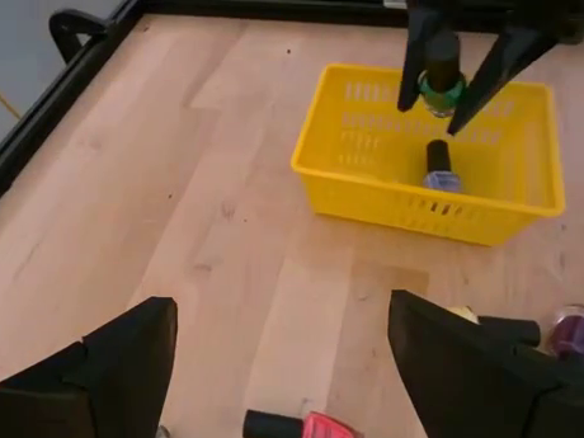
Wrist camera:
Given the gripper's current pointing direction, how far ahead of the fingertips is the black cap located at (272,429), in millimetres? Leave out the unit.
70

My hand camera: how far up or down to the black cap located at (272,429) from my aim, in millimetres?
115 down

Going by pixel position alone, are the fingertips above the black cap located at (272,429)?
yes

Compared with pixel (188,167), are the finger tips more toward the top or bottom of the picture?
bottom

